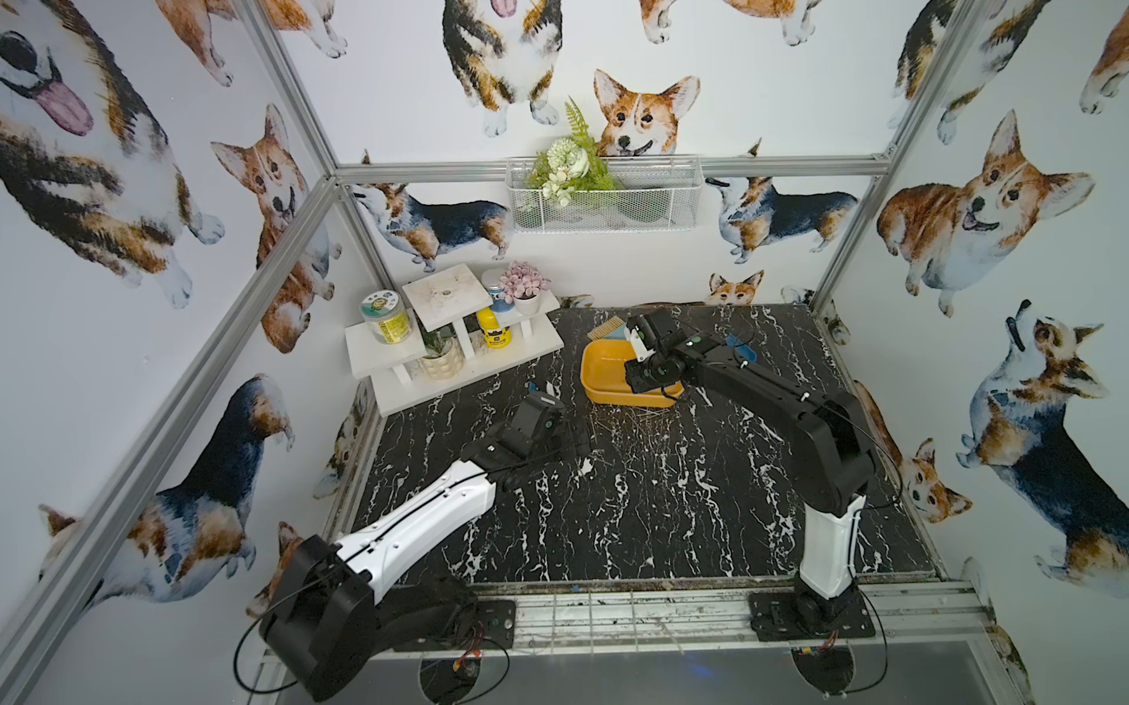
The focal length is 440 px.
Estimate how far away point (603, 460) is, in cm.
95.2
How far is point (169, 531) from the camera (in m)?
0.570
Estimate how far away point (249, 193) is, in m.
0.725
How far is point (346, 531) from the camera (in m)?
0.873
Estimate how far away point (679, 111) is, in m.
0.883
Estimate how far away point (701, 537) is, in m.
0.850
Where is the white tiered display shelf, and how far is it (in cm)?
(466, 339), 106.0 cm
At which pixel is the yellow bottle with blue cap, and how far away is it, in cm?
(496, 336), 109.2 cm
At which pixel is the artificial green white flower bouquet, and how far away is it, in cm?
(574, 163), 78.5 cm
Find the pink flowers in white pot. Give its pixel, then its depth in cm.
(521, 285), 92.9 cm
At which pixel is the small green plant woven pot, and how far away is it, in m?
(443, 356), 1.028 m
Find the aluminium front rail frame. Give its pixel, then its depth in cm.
(550, 615), 76.4 cm
